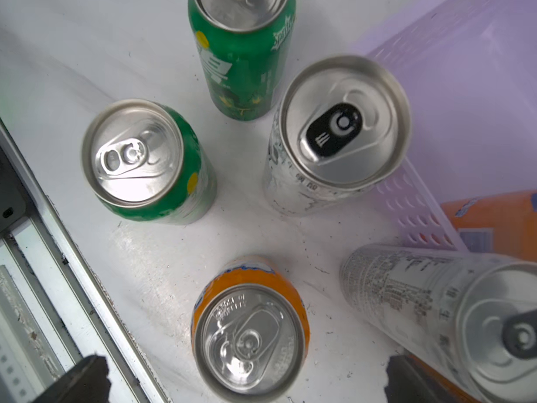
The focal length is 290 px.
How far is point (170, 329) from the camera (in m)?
0.256
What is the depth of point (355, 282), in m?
0.210
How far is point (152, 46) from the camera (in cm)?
27.6
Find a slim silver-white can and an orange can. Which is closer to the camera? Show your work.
Slim silver-white can: at (341, 121), depth ~ 12.1 cm
Orange can: at (251, 334), depth ~ 14.2 cm
Depths: 12.1 < 14.2
Closer to the camera: slim silver-white can
